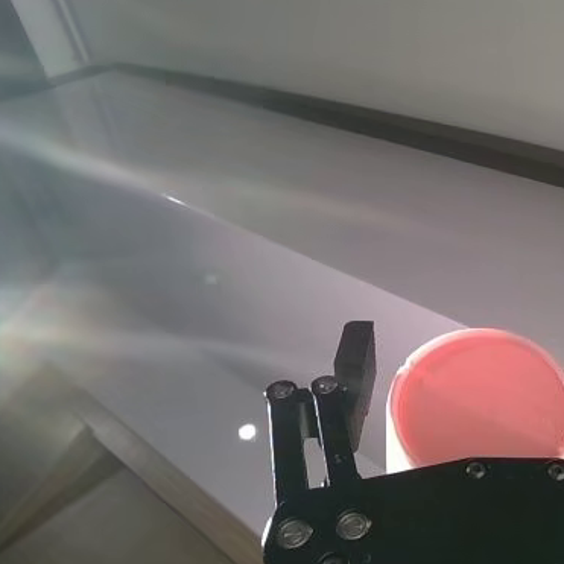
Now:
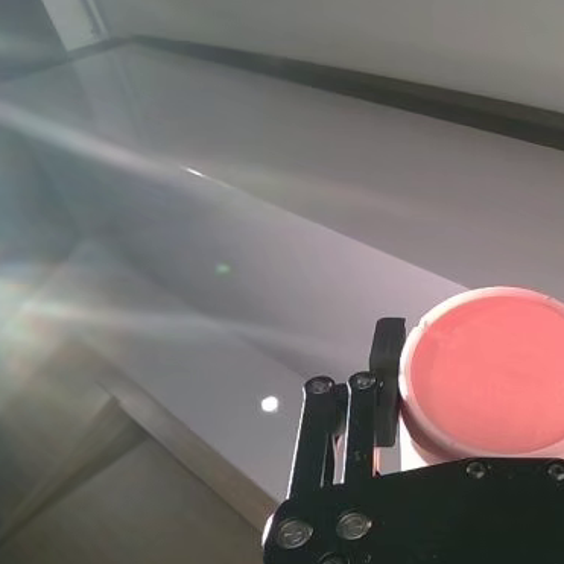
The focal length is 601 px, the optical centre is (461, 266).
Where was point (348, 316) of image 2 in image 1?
[329, 343]
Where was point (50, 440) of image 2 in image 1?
[21, 469]
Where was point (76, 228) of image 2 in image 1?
[54, 253]
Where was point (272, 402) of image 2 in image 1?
[250, 429]
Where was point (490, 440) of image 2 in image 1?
hidden
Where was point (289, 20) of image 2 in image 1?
[274, 51]
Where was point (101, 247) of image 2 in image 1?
[79, 271]
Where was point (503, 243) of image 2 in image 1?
[483, 272]
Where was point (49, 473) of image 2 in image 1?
[18, 504]
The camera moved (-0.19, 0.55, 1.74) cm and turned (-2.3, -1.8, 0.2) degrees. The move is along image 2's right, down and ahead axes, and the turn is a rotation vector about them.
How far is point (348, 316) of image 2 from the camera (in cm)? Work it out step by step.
Same point in image 1: (329, 343)
Lens distortion: small
Without the rotation = (329, 343) rotated by (2.3, 1.8, -0.2) degrees = (349, 319)
Disparity in y = 319 - 316 = 3 px, too small to triangulate
Estimated depth ≈ 104.0 cm
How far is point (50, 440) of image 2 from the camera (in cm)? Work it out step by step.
Same point in image 1: (21, 469)
Lens distortion: too large to triangulate
Estimated depth ≈ 149.1 cm
